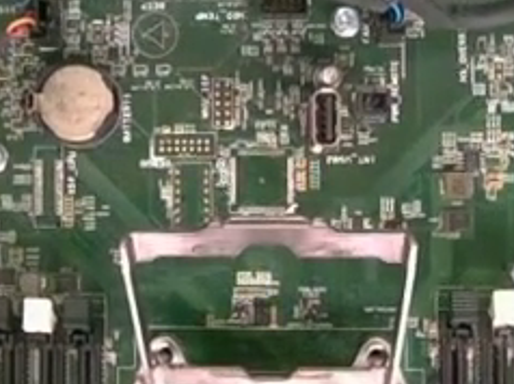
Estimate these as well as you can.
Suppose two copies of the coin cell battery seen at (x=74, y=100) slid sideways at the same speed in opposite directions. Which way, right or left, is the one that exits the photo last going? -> Right.
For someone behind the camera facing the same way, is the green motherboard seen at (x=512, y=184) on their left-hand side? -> No.
